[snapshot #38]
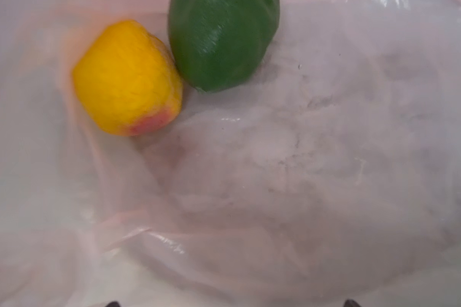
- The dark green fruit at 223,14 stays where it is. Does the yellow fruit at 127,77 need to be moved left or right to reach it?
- Right
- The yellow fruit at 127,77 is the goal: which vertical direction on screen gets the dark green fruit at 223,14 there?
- Down
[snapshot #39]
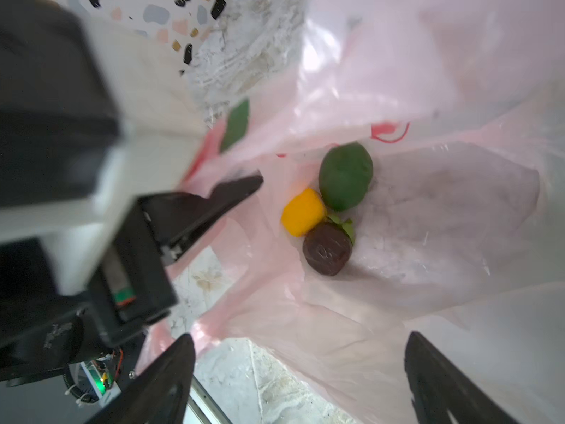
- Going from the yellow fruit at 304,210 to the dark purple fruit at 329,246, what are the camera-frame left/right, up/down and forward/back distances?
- Right: 0.027 m, down: 0.038 m, back: 0.021 m
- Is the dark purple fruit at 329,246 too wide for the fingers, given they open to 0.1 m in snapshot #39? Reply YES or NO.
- NO
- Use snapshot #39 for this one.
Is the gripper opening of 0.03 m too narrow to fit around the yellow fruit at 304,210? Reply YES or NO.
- YES
